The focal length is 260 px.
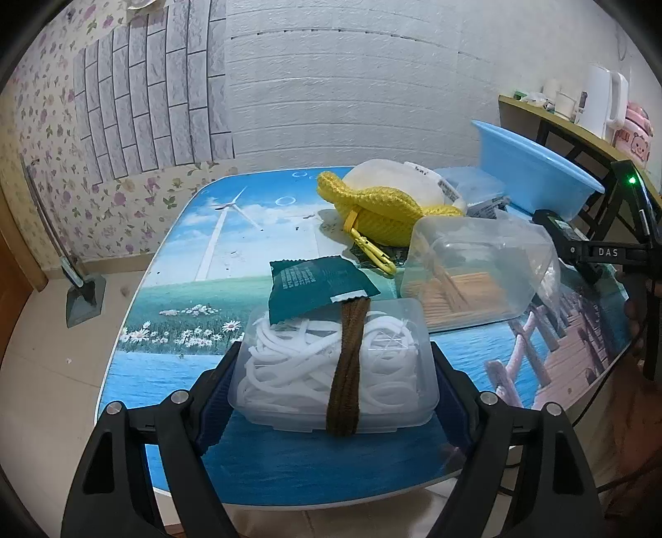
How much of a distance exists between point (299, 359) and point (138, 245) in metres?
1.149

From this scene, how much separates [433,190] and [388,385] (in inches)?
5.01

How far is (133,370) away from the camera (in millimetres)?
111

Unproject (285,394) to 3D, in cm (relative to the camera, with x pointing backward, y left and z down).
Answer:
(-8.4, 1.7, 4.3)

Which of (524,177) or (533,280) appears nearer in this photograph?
(533,280)

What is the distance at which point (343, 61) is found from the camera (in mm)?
521

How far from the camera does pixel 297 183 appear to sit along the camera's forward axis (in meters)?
0.292

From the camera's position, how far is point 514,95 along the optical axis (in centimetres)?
54.8

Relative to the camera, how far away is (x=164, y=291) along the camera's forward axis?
159mm

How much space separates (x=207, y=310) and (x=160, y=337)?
37 millimetres

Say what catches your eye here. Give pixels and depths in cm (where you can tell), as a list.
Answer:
- yellow knitted pouch [381, 211]: 14.1 cm
- dark green sachet [315, 286]: 11.0 cm
- brown band [348, 364]

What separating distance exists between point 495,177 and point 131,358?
438mm

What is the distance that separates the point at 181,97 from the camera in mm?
517

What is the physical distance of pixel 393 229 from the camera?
0.158 m

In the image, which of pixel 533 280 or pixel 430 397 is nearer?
pixel 430 397

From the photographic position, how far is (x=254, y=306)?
152mm

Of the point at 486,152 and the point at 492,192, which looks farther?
the point at 486,152

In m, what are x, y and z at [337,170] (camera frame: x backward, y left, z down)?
(-0.321, -0.007, -0.143)
